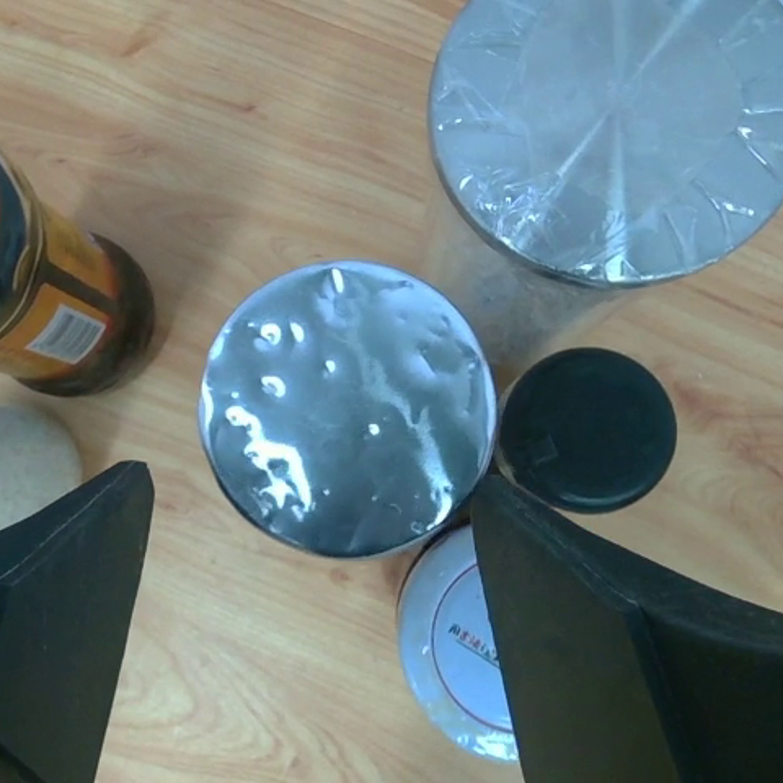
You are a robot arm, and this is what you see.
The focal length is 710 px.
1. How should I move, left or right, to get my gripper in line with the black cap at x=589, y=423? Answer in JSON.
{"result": "right"}
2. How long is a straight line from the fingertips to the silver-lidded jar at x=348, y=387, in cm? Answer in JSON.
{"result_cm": 3}
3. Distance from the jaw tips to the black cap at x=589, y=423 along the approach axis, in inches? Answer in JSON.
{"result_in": 1}
